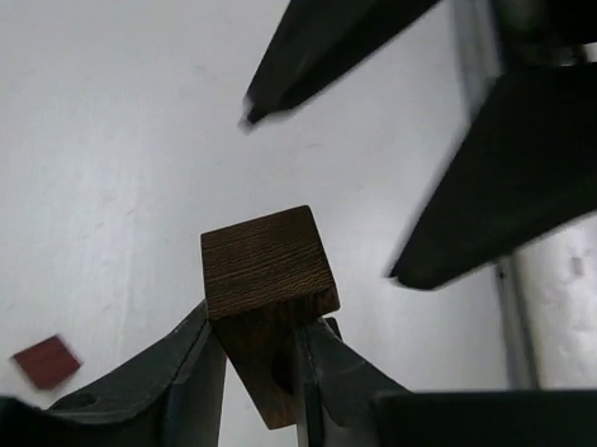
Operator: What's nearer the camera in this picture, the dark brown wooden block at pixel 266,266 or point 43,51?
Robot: dark brown wooden block at pixel 266,266
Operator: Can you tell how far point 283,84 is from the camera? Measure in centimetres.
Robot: 9.0
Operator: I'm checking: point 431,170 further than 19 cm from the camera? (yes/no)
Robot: yes
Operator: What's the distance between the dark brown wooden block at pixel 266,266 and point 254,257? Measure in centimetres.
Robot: 0.5
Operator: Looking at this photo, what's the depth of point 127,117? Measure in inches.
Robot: 16.1
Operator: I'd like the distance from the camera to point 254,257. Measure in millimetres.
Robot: 120
